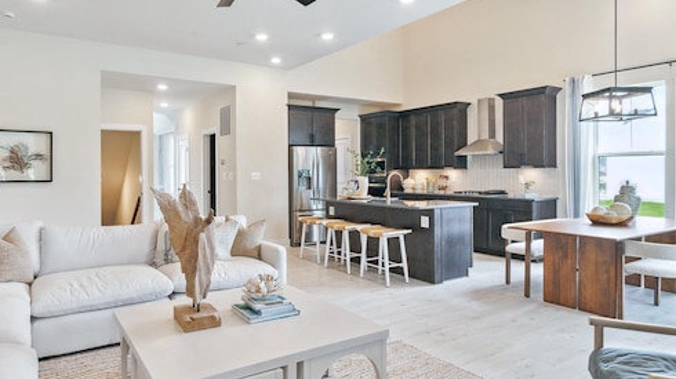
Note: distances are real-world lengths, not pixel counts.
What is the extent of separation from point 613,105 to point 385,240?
2.47m

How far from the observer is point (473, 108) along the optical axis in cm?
743

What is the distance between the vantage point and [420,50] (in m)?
8.55

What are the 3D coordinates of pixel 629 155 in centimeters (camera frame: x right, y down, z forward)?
(370, -43, 573)

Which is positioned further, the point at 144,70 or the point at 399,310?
the point at 144,70

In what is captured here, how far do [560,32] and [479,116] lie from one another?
162 centimetres

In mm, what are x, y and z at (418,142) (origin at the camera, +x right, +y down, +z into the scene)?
(1482, -864, 8187)

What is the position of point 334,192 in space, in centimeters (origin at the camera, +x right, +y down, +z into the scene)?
(-7, 5, 782)

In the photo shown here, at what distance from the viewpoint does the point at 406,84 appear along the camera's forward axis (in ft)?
29.1

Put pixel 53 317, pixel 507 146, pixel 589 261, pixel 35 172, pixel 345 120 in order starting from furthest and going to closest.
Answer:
pixel 345 120, pixel 507 146, pixel 35 172, pixel 589 261, pixel 53 317

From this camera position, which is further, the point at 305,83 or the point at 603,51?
the point at 305,83

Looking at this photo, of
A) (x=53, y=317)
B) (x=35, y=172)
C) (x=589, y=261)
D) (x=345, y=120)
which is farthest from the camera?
(x=345, y=120)

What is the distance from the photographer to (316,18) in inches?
192

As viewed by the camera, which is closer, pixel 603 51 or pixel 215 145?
pixel 603 51

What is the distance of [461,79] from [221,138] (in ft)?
14.0

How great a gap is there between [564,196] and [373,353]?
5.02m

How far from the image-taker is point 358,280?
196 inches

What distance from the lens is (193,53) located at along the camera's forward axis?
6197mm

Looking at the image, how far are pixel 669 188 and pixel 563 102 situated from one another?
1.69 metres

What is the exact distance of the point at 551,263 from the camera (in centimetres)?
416

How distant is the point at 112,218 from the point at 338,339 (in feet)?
27.9

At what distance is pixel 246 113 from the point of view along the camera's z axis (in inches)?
272

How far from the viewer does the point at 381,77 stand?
872 centimetres
